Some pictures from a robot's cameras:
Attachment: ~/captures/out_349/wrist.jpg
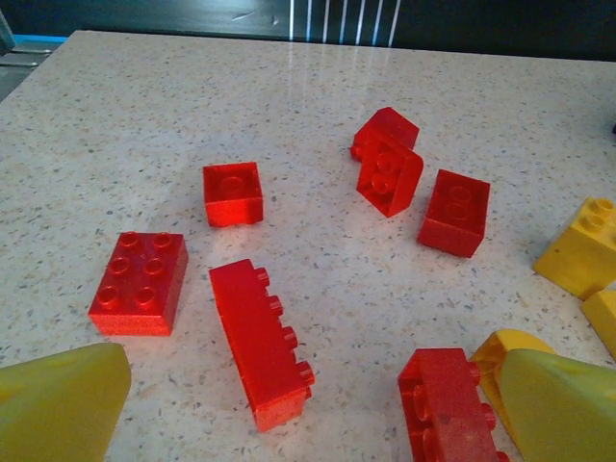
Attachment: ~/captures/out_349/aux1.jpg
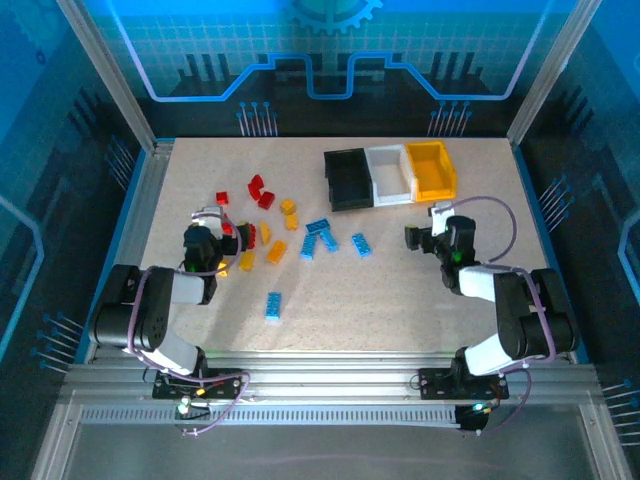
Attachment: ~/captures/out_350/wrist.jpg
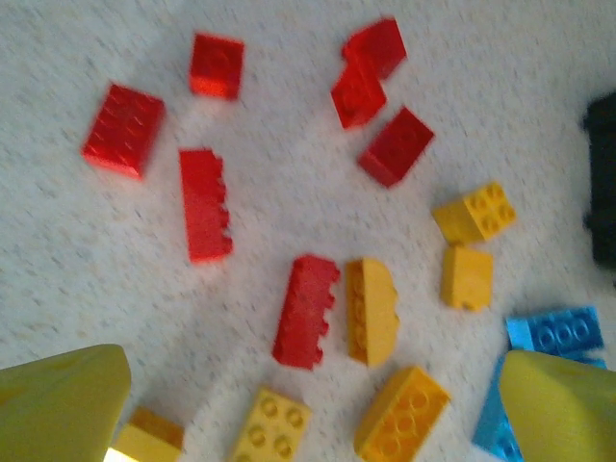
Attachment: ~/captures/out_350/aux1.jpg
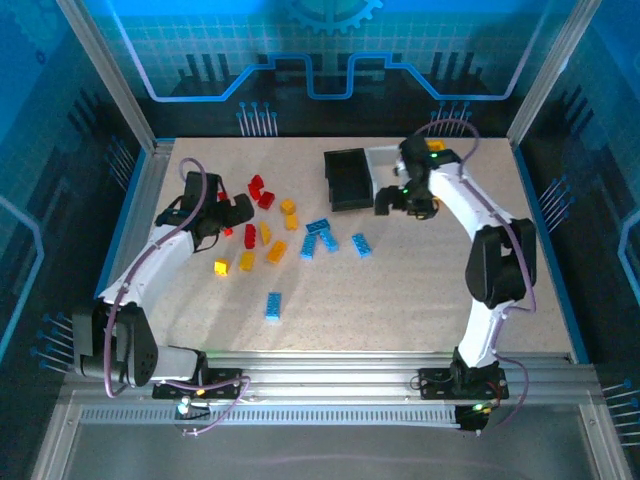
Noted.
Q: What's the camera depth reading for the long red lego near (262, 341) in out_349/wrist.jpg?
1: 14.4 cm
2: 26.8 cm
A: 1: 14.4 cm
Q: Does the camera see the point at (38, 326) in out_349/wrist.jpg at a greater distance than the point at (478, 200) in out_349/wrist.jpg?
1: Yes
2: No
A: 2: No
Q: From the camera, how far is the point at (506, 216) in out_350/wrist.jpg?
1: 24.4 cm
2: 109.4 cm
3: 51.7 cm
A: 1: 24.4 cm
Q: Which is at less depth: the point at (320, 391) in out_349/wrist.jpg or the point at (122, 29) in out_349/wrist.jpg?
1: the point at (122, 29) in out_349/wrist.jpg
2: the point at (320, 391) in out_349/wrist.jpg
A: 2: the point at (320, 391) in out_349/wrist.jpg
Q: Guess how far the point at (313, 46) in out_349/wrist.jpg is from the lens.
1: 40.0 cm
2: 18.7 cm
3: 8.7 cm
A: 1: 40.0 cm
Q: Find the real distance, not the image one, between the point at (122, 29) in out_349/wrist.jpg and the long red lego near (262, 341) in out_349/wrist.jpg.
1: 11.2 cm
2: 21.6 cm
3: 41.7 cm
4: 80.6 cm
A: 3: 41.7 cm
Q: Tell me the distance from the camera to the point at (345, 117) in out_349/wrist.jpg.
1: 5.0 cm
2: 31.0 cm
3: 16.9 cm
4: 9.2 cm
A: 2: 31.0 cm
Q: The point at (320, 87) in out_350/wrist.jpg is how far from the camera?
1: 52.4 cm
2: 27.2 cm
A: 2: 27.2 cm
